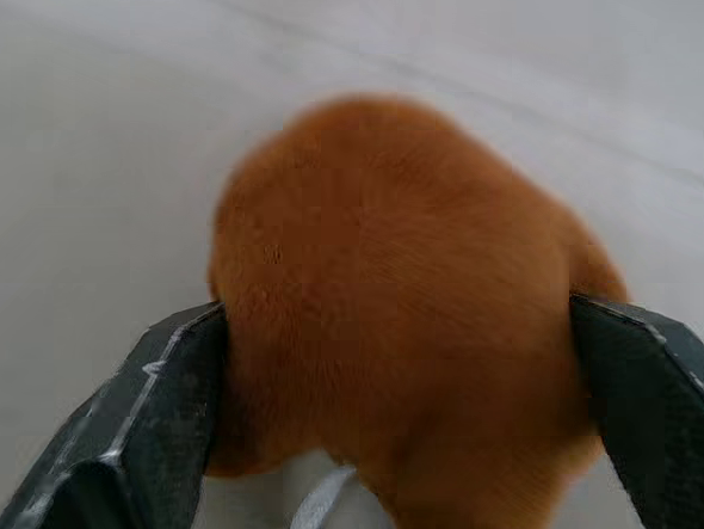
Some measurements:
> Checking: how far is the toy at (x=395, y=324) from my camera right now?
83 mm.
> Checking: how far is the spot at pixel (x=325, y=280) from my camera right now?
85 mm.
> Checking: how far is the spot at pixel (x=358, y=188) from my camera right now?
92 mm.
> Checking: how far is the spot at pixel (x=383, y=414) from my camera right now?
82 mm.
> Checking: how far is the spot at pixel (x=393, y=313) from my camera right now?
83 mm.
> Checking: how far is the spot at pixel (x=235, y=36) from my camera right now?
172 mm.
